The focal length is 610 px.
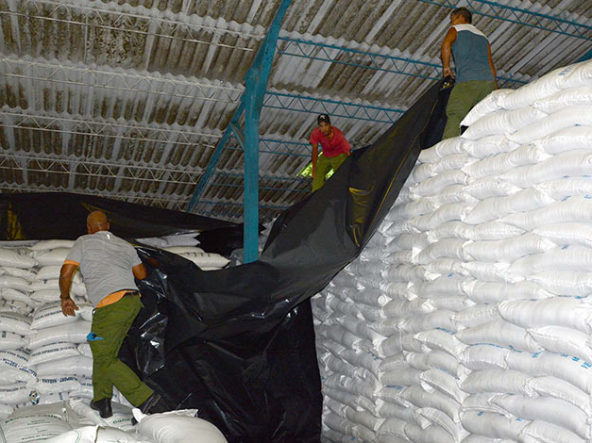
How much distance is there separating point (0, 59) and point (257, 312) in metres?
4.55

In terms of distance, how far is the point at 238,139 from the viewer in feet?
25.7

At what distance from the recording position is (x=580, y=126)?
108 inches

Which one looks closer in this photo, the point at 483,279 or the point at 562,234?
the point at 562,234

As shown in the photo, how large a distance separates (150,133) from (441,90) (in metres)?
5.46

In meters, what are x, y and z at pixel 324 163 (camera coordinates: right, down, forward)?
(0.30, -0.62, 6.56)

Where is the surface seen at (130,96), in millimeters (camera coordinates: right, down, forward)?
(-2057, -1559, 7693)

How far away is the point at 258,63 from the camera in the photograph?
692 cm

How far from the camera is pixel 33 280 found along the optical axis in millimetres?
4970

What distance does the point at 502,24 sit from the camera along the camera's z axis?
6.86 m

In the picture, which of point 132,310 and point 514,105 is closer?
point 514,105

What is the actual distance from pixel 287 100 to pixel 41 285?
4118mm

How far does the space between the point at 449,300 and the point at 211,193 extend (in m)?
7.88

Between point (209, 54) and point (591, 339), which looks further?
point (209, 54)

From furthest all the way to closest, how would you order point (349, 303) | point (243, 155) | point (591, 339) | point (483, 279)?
1. point (243, 155)
2. point (349, 303)
3. point (483, 279)
4. point (591, 339)

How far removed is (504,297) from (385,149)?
157 cm

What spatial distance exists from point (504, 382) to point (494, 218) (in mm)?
842

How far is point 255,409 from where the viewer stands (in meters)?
4.61

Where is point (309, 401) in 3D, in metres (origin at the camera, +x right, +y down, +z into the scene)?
(0.11, 1.45, 4.91)

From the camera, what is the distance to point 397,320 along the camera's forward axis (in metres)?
4.03

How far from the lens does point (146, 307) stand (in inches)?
173

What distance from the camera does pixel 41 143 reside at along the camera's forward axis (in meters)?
8.88

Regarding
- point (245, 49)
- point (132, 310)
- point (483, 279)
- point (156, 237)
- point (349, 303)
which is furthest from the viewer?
point (245, 49)
